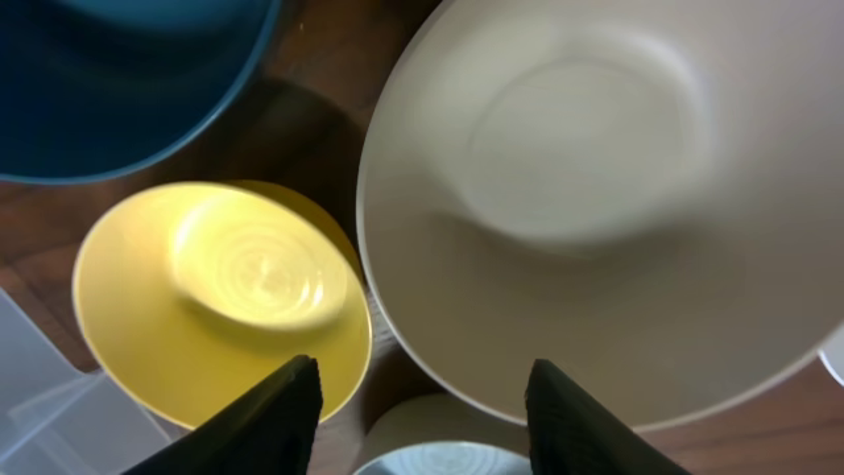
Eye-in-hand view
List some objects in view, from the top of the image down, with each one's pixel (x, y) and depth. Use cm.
1. blue bowl: [90, 90]; 17.1 cm
2. beige bowl: [642, 199]; 19.4 cm
3. yellow bowl: [189, 294]; 21.7 cm
4. clear plastic container: [57, 418]; 24.9 cm

